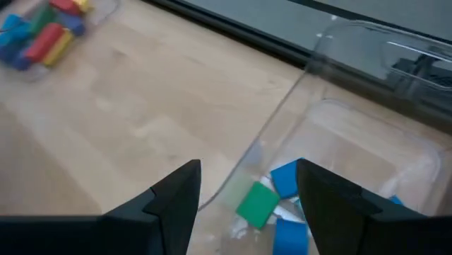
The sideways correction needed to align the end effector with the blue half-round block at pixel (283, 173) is 46 millimeters to the right.
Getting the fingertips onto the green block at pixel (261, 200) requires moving 22 millimeters to the right, 92 millimeters down and 92 millimeters forward.
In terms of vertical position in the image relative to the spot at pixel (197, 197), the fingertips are further up.
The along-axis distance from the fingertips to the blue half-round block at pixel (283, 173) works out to 109 millimeters.
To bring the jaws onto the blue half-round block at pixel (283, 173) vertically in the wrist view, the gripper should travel 71 millimeters down.
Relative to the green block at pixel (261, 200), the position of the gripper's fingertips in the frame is higher.
